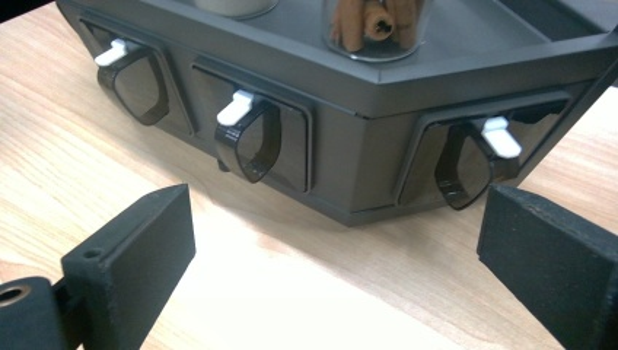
Give me the range from the camera to the cinnamon jar. [millimetres]
Not visible? Then just say 'unknown'.
=> 146
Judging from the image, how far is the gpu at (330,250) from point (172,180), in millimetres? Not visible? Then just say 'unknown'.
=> unknown
